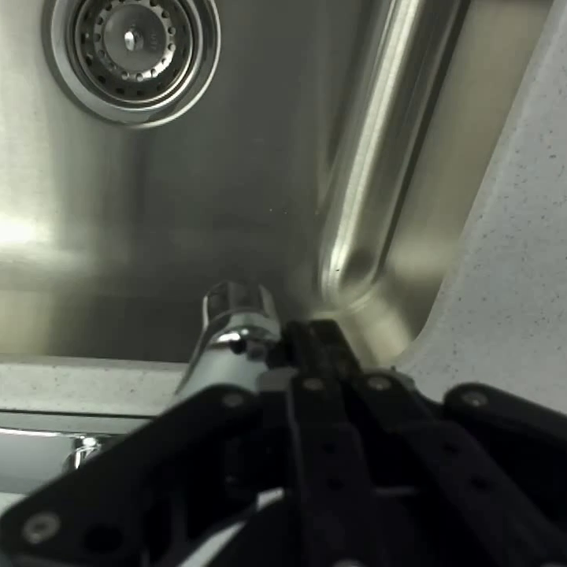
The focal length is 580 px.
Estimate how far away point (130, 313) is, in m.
0.439
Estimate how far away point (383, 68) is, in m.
0.417
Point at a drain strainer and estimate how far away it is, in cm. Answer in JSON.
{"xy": [135, 46], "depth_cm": 42.5}
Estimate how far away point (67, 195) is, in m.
0.457
